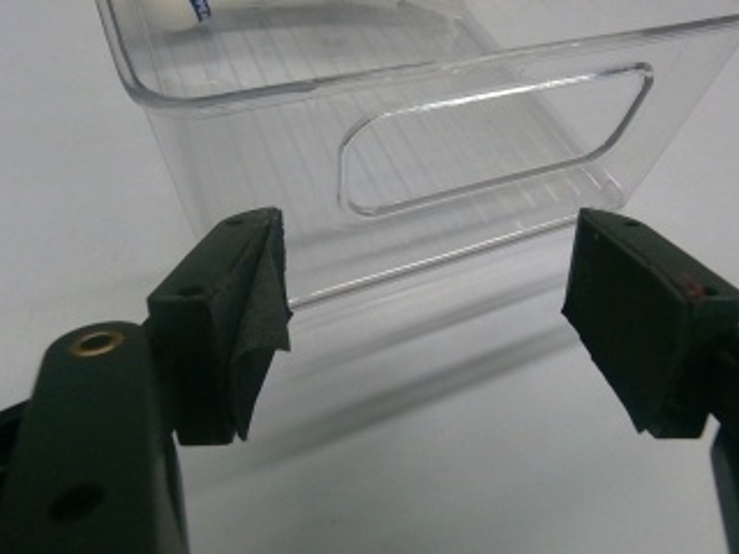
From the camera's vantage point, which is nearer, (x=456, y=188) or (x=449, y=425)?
(x=449, y=425)

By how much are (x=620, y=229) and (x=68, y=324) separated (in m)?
0.15

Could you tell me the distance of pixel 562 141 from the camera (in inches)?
8.22

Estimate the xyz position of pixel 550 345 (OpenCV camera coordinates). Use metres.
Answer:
(0.058, 0.022, 0.156)

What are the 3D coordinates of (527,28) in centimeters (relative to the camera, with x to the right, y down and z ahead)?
(8.3, -13.0, 25.7)

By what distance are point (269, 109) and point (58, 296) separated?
0.10 meters

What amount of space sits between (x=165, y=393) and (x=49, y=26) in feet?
0.75

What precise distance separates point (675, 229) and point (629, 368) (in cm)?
12.5

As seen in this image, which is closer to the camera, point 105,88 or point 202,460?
point 202,460

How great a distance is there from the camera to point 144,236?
0.554 feet

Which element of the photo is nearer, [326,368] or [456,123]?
[326,368]

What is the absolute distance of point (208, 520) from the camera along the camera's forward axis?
0.407 feet

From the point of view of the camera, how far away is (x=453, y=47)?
24.1 centimetres

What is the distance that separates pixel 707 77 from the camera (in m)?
0.13

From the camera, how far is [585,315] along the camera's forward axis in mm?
103

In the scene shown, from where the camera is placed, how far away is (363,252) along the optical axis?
170mm

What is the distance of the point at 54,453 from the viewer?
0.06 metres
